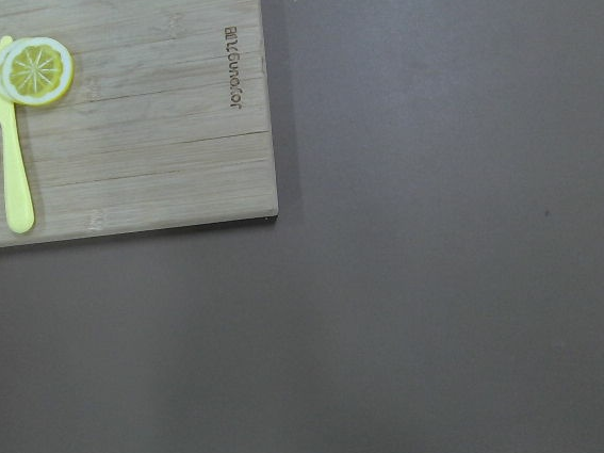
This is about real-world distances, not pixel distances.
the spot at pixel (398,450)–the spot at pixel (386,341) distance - 76 mm
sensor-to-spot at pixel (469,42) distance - 392 mm
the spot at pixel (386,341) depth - 366 mm
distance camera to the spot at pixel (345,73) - 399 mm
